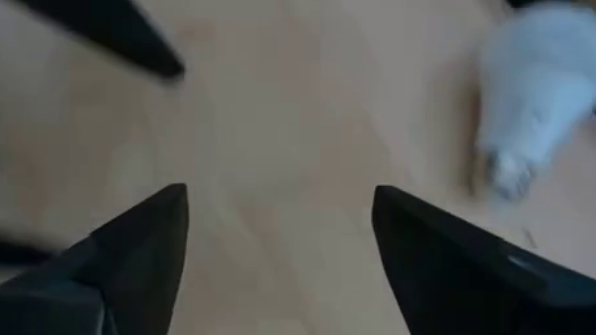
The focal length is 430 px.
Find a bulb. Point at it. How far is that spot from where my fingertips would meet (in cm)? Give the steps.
Where the fingertips would meet: at (281, 203), depth ≈ 10.9 cm
Bulb: at (552, 54), depth ≈ 19.9 cm
Ahead = object depth - fingertip depth = 19.9 - 10.9 = 9.0 cm
Right of the fingertips ≈ 13.7 cm
Down from the fingertips ≈ -5.5 cm
Distance = √(ahead² + right² + down²) = √(9.0² + 13.7² + (-5.5)²) = 17.3 cm
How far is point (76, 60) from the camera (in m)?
0.212
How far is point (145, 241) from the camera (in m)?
0.075
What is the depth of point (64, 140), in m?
0.200
